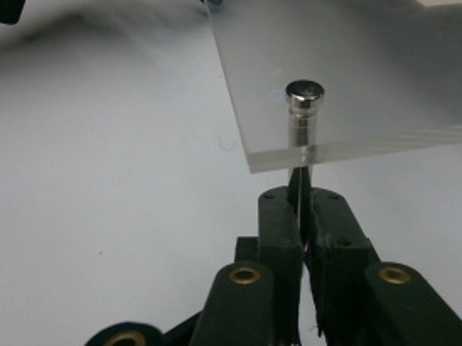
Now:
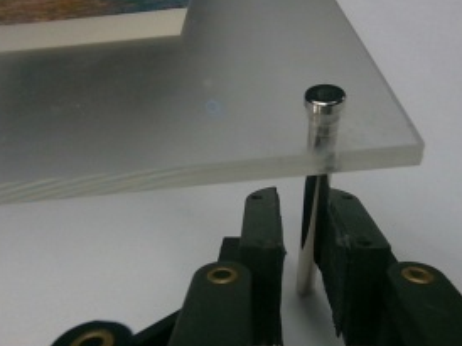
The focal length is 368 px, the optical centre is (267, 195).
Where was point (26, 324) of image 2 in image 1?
[335, 187]
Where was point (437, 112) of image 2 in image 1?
out of view
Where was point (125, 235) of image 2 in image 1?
[393, 139]
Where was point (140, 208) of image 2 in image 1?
[400, 123]
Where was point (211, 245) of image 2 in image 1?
out of view
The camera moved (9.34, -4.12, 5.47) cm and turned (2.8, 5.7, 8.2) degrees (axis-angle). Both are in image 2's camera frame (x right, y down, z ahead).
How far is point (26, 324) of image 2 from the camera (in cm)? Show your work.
Same point in image 1: (335, 187)
Lens distortion: small
With the camera's turn undone = (335, 187) rotated by (-2.8, -5.7, -8.2) degrees = (297, 198)
Parallax in x = 297 − 26 = 271 px
Pixels from centre = 297 − 267 = 30 px
Depth = (focal length × move right − pixels from centre × move ahead) ÷ parallax = (368 × 9.34 − 30 × 5.47) ÷ 271 = (3437.12 − 164.1) ÷ 271 = 3273.02 ÷ 271 = 12.1 cm
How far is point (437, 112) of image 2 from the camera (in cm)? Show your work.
Same point in image 1: out of view, so can't triangulate
Depth by eye ≈ 16.0 cm
